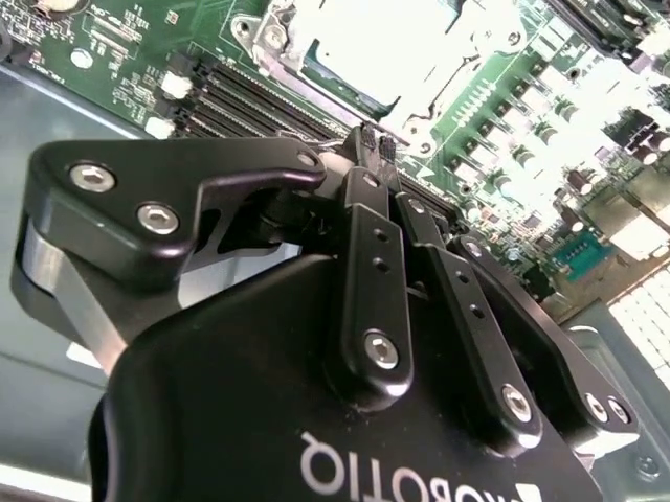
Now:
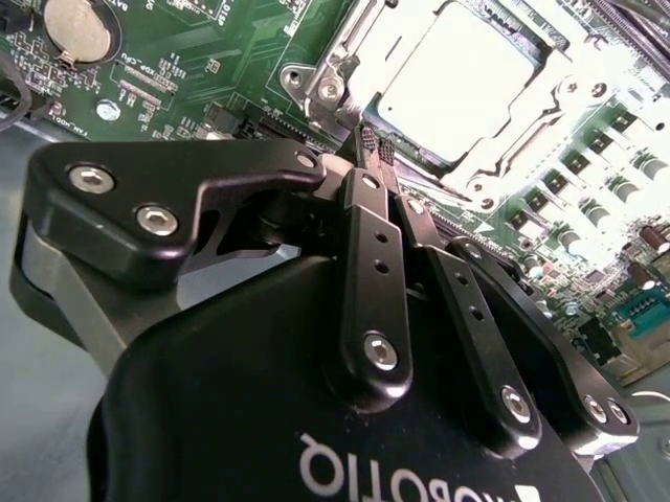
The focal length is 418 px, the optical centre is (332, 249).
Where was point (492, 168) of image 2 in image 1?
[426, 113]
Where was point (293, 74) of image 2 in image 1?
[244, 26]
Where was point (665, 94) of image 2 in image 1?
[575, 43]
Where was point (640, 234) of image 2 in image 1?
[568, 179]
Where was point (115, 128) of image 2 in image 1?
[89, 75]
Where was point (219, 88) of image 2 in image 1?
[178, 38]
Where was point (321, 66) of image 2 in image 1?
[265, 15]
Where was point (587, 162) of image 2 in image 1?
[511, 107]
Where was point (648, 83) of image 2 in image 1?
[558, 32]
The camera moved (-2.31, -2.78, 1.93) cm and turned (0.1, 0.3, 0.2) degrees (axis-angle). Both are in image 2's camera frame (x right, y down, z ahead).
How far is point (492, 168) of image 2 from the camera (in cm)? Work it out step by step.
In image 1: (426, 113)
Lens distortion: small
Without the rotation = (426, 113) rotated by (-0.1, -0.3, -0.2) degrees = (423, 114)
Disparity in x = 423 - 492 = -69 px
Pixels from centre = 423 - 332 = 91 px
Depth = (focal length * move right - pixels from centre * move ahead) / disparity = (418 * (-2.31) - 91 * 1.93) / (-69) = (-965.58 - 175.63) / (-69) = -1141.21 / (-69) = 16.5 cm
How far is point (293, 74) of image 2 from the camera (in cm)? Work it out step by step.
In image 1: (244, 26)
Lens distortion: small
Without the rotation = (244, 26) rotated by (-0.1, -0.3, -0.2) degrees = (241, 27)
Disparity in x = 241 - 293 = -52 px
Pixels from centre = 241 - 332 = -91 px
Depth = (focal length * move right - pixels from centre * move ahead) / disparity = (418 * (-2.31) - (-91) * 1.93) / (-52) = (-965.58 - (-175.63)) / (-52) = -789.95 / (-52) = 15.2 cm
